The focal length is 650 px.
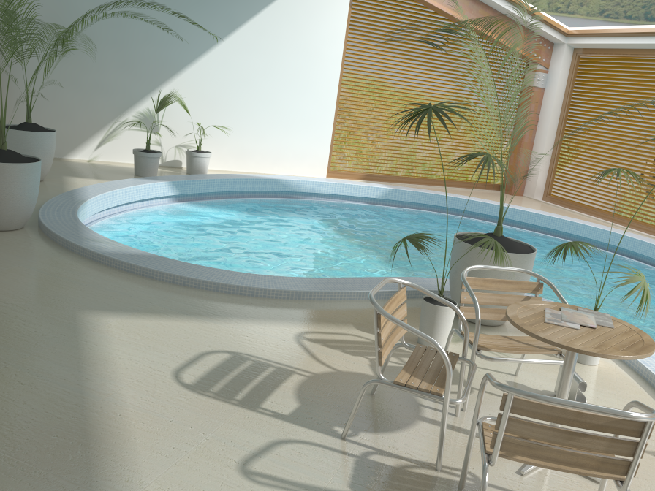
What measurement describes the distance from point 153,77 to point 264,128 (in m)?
2.00

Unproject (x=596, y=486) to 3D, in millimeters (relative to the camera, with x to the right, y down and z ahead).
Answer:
(1292, 1158, 3105)

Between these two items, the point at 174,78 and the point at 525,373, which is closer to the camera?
the point at 525,373

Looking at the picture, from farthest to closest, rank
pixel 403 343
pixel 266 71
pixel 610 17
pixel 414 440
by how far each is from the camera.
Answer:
pixel 610 17
pixel 266 71
pixel 403 343
pixel 414 440

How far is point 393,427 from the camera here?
340 centimetres

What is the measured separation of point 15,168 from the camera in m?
5.72

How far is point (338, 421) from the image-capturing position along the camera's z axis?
3389mm

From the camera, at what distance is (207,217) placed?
28.6 feet

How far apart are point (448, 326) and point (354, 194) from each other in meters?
6.85

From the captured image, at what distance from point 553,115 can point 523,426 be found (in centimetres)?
1128

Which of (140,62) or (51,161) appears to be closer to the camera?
(51,161)

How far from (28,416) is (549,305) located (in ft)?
8.63

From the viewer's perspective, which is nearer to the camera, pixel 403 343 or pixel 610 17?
pixel 403 343

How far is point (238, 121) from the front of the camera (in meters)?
10.9

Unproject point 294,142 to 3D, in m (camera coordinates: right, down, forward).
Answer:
(-0.58, -1.82, 11.39)

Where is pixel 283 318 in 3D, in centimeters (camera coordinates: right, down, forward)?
(-32, 53, 473)

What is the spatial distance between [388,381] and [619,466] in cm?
108

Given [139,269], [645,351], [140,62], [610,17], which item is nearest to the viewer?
[645,351]

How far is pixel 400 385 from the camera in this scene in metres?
3.08

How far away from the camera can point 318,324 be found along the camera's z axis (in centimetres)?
471

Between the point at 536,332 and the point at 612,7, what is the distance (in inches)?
642

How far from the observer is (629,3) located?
16323 millimetres

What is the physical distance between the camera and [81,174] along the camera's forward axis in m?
9.09
